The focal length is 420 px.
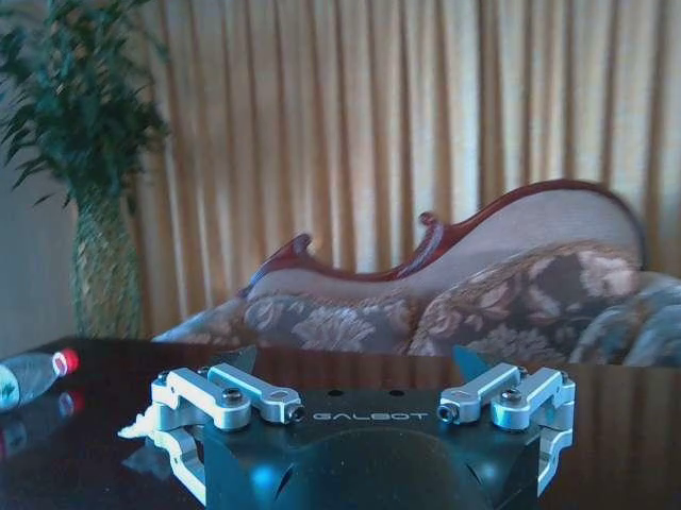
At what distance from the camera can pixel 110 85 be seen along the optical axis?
1.969 metres

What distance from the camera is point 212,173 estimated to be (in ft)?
8.517

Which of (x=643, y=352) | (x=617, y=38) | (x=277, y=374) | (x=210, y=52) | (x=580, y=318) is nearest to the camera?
(x=277, y=374)

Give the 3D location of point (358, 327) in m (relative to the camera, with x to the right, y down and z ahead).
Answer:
(0.086, 0.273, 1.616)

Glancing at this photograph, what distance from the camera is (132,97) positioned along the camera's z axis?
6.681ft

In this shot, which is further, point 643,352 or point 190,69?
point 190,69

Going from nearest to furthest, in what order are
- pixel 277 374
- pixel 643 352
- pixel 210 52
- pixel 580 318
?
pixel 277 374 → pixel 643 352 → pixel 580 318 → pixel 210 52

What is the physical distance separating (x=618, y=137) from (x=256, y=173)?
6.350 feet

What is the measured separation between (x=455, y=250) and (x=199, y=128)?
1.756 meters

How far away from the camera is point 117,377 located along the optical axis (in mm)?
615

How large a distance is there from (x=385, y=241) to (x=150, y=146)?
1400 mm

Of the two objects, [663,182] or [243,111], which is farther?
[243,111]

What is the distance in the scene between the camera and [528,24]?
206.4cm

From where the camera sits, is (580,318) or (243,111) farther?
(243,111)

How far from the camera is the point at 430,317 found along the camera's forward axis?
1.540 m

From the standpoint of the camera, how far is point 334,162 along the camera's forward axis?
2389 mm

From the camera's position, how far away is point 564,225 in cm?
157.1

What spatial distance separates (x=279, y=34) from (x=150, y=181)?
1.227 meters

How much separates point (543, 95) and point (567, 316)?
50.37 inches

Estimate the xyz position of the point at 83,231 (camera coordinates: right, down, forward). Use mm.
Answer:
(-1229, -129, 2017)

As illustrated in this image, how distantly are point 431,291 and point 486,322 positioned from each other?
0.304 meters

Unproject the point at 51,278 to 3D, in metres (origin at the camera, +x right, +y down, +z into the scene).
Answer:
(-1.837, 0.139, 2.673)

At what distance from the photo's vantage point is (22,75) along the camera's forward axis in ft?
6.323
